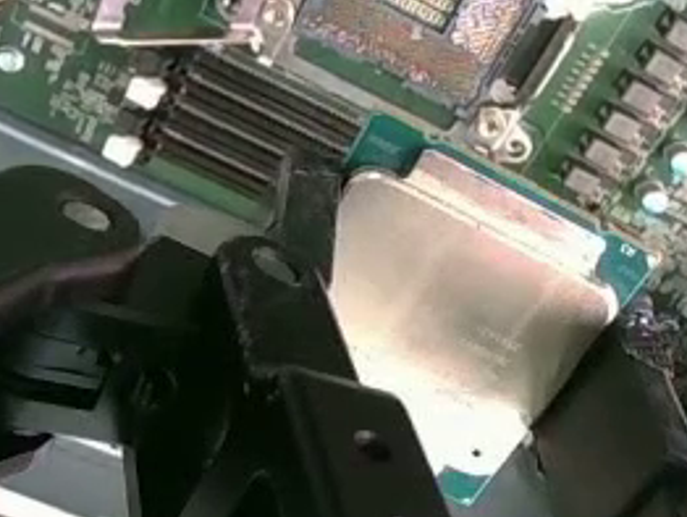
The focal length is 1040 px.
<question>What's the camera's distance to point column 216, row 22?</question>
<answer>30.6 centimeters.</answer>
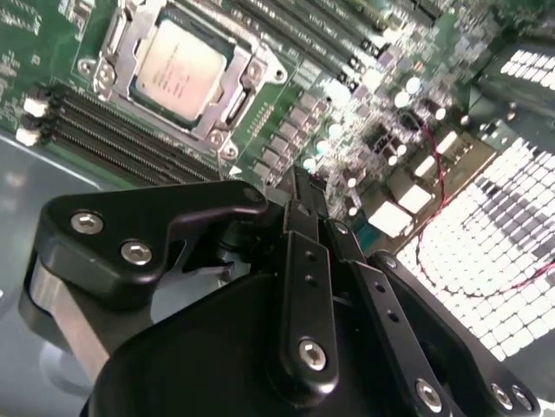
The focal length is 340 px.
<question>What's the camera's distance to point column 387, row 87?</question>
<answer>19.8 centimeters.</answer>
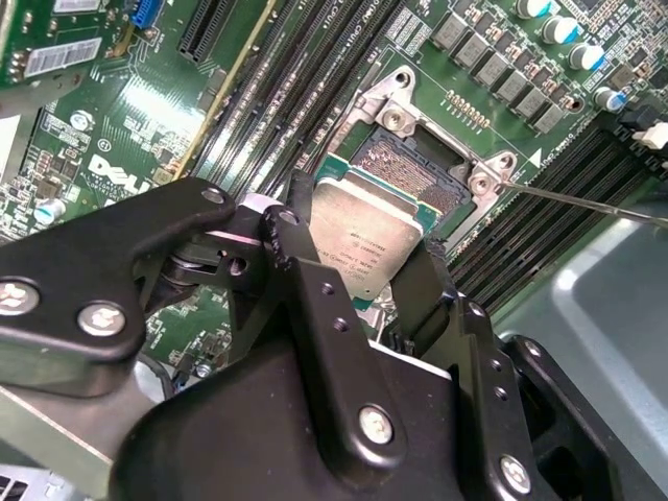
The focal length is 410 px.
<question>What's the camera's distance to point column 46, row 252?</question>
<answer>6.7 centimeters.</answer>
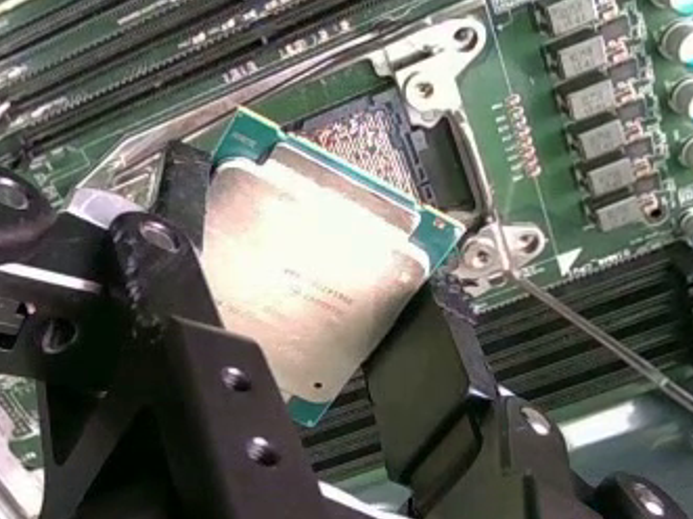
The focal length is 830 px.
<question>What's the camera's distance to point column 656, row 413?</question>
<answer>24.7 centimeters.</answer>
